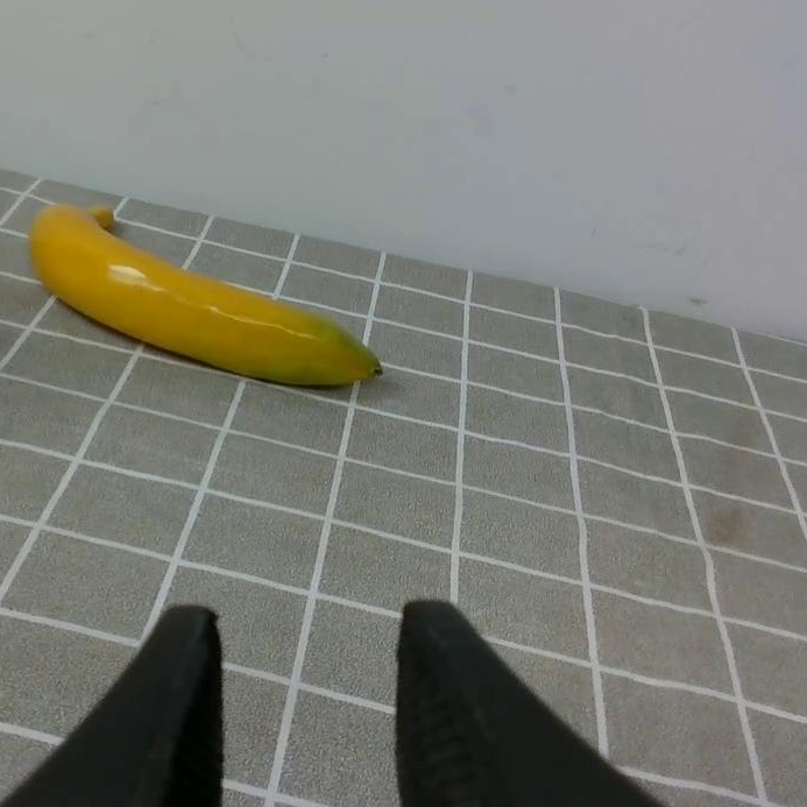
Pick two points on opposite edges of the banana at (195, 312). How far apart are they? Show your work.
Real size ≈ 16.8 cm
Edge pixels: (30, 229), (340, 385)
Size in the image = √((340 - 30)² + (385 - 229)²) = 347 px
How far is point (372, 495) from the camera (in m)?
0.416
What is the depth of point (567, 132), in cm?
55.5
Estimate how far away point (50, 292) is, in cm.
50.8
